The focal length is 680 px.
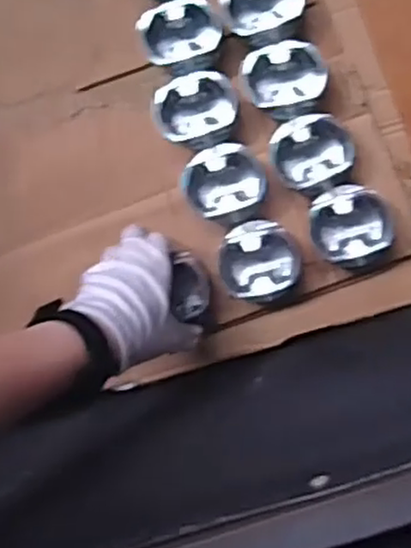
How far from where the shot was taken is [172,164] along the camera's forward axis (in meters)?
0.69

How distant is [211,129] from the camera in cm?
65.0

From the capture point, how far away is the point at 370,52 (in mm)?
637

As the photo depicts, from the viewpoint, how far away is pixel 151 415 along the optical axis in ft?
2.10

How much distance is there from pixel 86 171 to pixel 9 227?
0.10 meters

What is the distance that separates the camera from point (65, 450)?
0.61 m

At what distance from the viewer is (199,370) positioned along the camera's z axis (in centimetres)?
71.1

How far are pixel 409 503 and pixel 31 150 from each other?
0.53 metres

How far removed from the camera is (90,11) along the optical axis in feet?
2.16

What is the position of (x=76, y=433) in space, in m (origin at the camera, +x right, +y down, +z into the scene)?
(-0.110, 0.132, 0.644)

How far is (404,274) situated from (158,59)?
1.035ft

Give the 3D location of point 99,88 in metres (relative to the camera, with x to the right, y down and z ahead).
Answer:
(-0.109, -0.189, 0.678)

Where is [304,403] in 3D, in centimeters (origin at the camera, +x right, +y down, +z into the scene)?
(6.5, 8.1, 46.6)

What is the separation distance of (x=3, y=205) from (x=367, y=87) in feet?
1.29

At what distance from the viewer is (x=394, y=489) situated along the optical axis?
0.32m

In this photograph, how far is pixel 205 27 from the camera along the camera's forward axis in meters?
0.65
